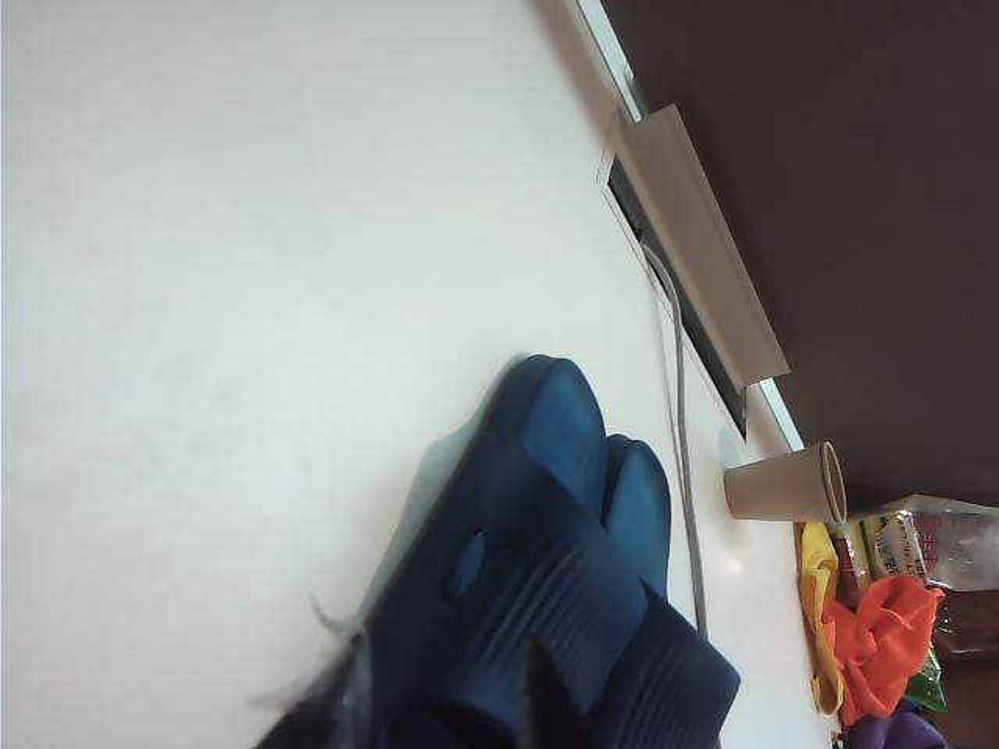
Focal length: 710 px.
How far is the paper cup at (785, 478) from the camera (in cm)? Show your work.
Physical size ≈ 6.4 cm
Edges: (785, 454), (785, 520)
Size in pixels = 520 - 454 = 66 px
Depth = focal length × physical size / size in pixels = 710 × 6.4 / 66 = 68.8 cm
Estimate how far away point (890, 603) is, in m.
0.920
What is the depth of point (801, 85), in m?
0.632
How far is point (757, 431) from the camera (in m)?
0.884
